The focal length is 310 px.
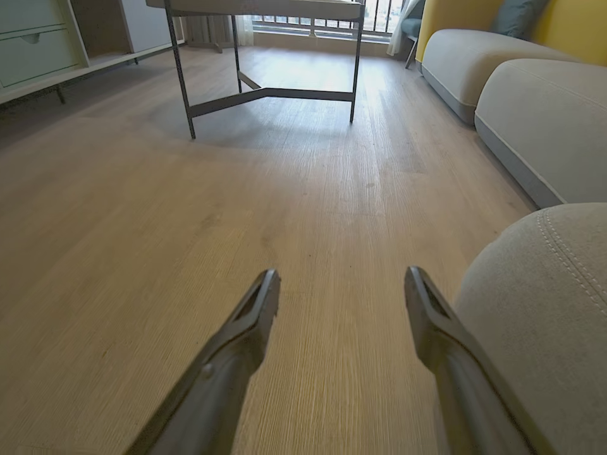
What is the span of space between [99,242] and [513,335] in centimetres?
82.8

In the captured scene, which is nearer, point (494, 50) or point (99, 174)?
point (99, 174)

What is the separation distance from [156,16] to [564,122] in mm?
2030

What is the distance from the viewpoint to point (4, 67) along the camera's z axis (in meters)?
1.093

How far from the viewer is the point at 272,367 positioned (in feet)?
1.652

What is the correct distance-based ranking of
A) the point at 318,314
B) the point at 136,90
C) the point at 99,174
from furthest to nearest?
the point at 136,90 → the point at 99,174 → the point at 318,314

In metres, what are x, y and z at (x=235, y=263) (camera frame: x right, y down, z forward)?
(-0.145, 0.078, 0.697)

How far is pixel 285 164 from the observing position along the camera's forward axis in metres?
1.067

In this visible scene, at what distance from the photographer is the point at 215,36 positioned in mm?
2664

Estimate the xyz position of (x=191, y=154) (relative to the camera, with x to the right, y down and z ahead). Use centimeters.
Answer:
(-38.2, -25.3, 111.8)

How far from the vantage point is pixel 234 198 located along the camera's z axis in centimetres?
90.2

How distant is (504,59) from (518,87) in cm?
36.2

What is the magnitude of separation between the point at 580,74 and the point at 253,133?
3.634 ft

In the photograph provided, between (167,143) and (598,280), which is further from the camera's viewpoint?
(167,143)

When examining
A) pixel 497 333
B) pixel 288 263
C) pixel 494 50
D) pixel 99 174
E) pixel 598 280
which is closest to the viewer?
pixel 598 280

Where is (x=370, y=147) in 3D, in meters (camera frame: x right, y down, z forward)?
(0.258, -0.306, 1.167)

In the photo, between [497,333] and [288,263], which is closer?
[497,333]

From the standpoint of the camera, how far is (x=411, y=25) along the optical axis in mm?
2416

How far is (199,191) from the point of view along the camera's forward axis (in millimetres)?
931

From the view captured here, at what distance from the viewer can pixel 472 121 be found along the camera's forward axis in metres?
1.315

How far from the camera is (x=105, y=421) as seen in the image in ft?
1.483

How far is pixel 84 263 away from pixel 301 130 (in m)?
0.888

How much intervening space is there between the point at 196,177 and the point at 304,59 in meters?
1.876
